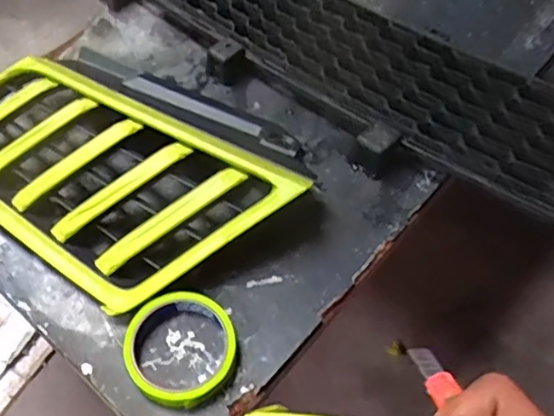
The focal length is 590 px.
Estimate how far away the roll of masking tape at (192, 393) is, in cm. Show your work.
Opposite edges: (179, 291), (179, 408)
True span ≈ 9.9 cm
Span in the image = 408 − 291 = 117 px
Depth = focal length × true span / span in the image = 590 × 9.9 / 117 = 49.9 cm
